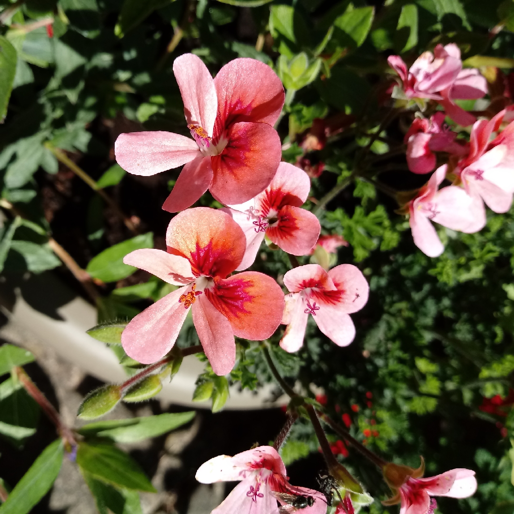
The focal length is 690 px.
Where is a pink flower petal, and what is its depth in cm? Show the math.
Pixel: (213, 335)
Endpoints: (199, 295), (228, 372)
Size in the image = √((228 - 199)² + (372 - 295)²) = 82 px
Actual size ≈ 1.6 cm
Distance from the camera = focal length × actual size / size in the image = 690 × 1.6 / 82 = 13.5 cm
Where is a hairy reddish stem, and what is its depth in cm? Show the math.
Pixel: (45, 406)
Endpoints: (15, 366), (76, 445)
Size in the image = √((76 - 15)² + (445 - 366)²) = 100 px
Actual size ≈ 3.0 cm
Distance from the camera = focal length × actual size / size in the image = 690 × 3.0 / 100 = 20.7 cm
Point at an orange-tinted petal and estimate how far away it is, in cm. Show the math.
Pixel: (245, 163)
Endpoints: (222, 203), (268, 124)
Size in the image = √((268 - 222)² + (203 - 124)²) = 91 px
Actual size ≈ 1.7 cm
Distance from the camera = focal length × actual size / size in the image = 690 × 1.7 / 91 = 12.9 cm
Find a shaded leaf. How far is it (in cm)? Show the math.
Pixel: (111, 466)
Endpoints: (78, 449), (154, 489)
Size in the image = √((154 - 78)² + (489 - 449)²) = 86 px
Actual size ≈ 2.3 cm
Distance from the camera = focal length × actual size / size in the image = 690 × 2.3 / 86 = 18.5 cm
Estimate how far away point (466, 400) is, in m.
0.230
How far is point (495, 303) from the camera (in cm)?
22.1
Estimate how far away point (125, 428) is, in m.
0.199
